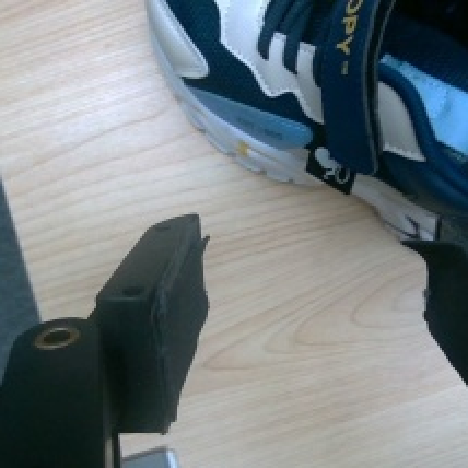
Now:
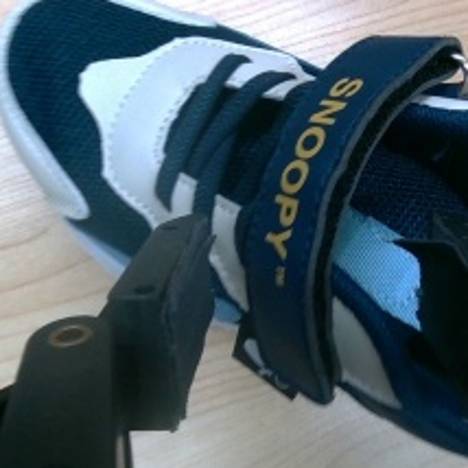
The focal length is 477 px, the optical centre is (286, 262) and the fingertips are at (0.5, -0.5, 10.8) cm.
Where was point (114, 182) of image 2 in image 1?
[228, 46]
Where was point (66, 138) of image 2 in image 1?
[196, 18]
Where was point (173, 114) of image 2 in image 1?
out of view
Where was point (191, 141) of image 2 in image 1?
[283, 10]
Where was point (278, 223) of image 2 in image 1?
[343, 34]
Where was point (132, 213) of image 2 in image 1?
[240, 66]
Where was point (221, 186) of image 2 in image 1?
[304, 36]
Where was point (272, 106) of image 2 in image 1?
out of view
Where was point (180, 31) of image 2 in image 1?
out of view
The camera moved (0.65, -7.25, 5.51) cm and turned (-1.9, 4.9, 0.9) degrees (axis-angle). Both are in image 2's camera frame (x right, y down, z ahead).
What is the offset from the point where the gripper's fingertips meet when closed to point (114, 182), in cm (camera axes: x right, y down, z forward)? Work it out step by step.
In image 1: (228, 46)
Lens distortion: small
Corrected for the turn = (228, 46) rotated by (1.9, -4.9, -0.9) degrees = (181, 25)
Disparity in y = 25 - 182 = -157 px
Pixels from centre = 25 - 262 = -237 px
Depth = (focal length · move down - pixels from centre · move ahead) / disparity = (477 · (-7.25) - (-237) · 5.51) / (-157) = (-3458.25 - (-1305.87)) / (-157) = -2152.38 / (-157) = 13.7 cm
Right of the camera = (x - centre x) · depth / focal length = (114 - 286) · 13.7 / 477 = -4.9 cm
Down from the camera = (y - centre y) · depth / focal length = (182 - 262) · 13.7 / 477 = -2.3 cm
Offset = (right, down, depth) - fingertips = (-4.9, -2.3, 13.7) - (0.5, -0.5, 10.8) = (-5.4, -1.8, 2.9) cm
Between the fingers? no
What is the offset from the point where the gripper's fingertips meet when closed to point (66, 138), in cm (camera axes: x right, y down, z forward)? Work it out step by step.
In image 1: (196, 18)
Lens distortion: small
Corrected for the turn = (196, 18) rotated by (1.9, -4.9, -0.9) degrees = (147, -6)
Disparity in y = -6 - 138 = -144 px
Pixels from centre = -6 - 262 = -268 px
Depth = (focal length · move down - pixels from centre · move ahead) / disparity = (477 · (-7.25) - (-268) · 5.51) / (-144) = (-3458.25 - (-1476.68)) / (-144) = -1981.57 / (-144) = 13.8 cm
Right of the camera = (x - centre x) · depth / focal length = (66 - 286) · 13.8 / 477 = -6.4 cm
Down from the camera = (y - centre y) · depth / focal length = (138 - 262) · 13.8 / 477 = -3.6 cm
Offset = (right, down, depth) - fingertips = (-6.4, -3.6, 13.8) - (0.5, -0.5, 10.8) = (-6.9, -3.1, 3.0) cm
Between the fingers? no
